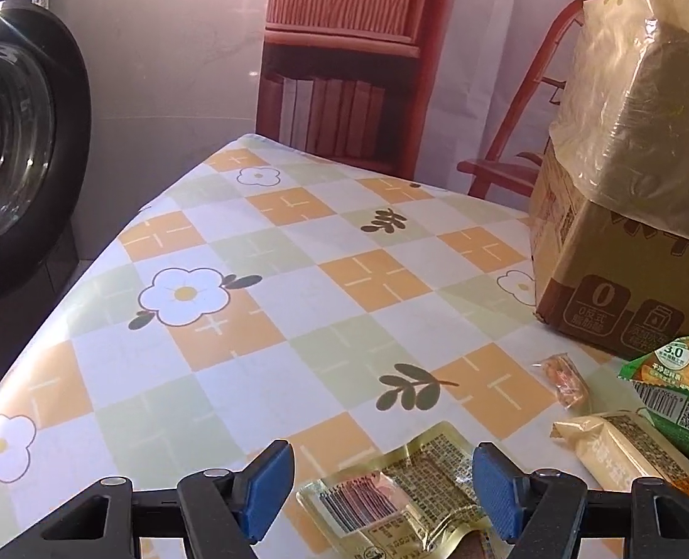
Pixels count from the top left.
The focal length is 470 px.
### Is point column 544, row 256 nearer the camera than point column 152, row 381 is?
No

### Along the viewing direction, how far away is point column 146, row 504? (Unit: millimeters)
85 millimetres

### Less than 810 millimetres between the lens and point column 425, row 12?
Yes

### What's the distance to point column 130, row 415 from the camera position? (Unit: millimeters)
199 millimetres

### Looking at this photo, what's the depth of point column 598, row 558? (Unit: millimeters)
160 millimetres

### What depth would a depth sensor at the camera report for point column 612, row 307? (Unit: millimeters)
262 millimetres

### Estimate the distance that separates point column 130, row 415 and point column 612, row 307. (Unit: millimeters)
281 millimetres

